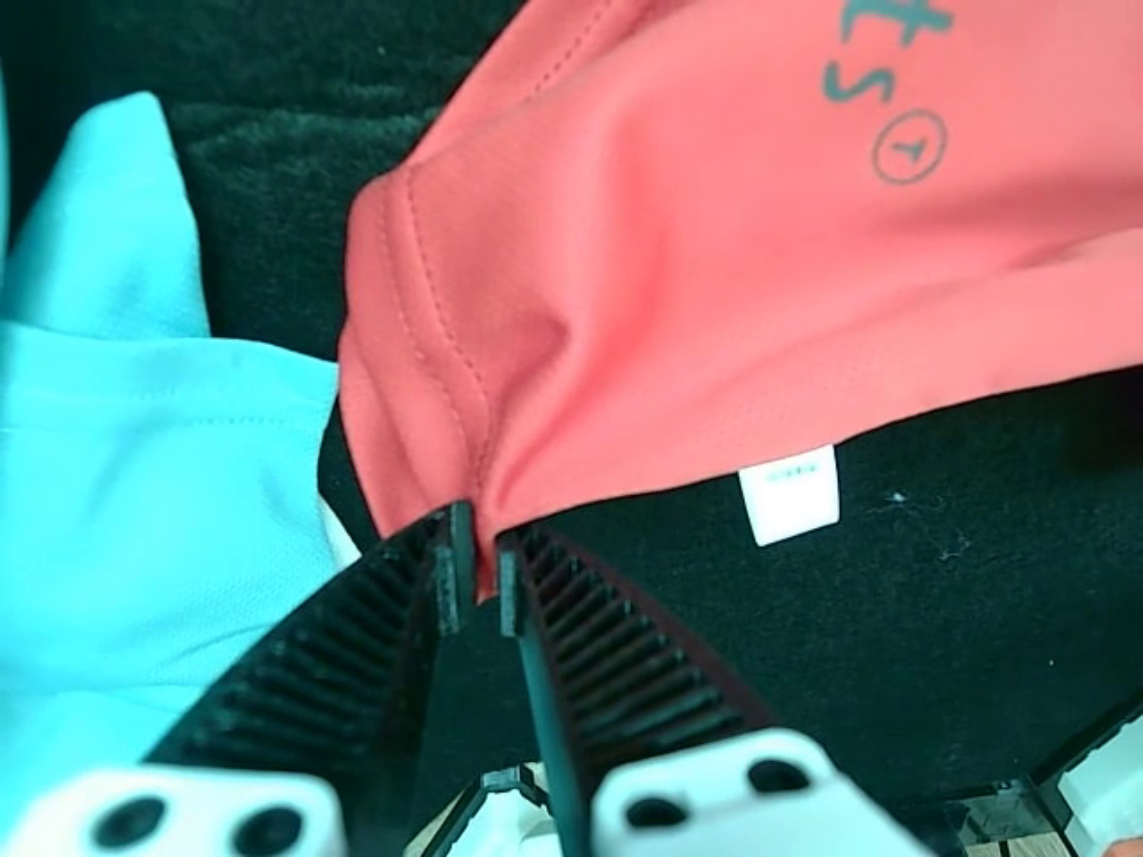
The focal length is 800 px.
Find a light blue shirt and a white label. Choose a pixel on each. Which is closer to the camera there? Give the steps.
Light blue shirt: pixel (125, 484), depth ≈ 17.1 cm
White label: pixel (790, 491), depth ≈ 20.5 cm
Comparison: 17.1 < 20.5
Closer to the camera: light blue shirt
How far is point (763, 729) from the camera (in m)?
0.085
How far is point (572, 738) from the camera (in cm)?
8.6
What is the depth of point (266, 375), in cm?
17.7
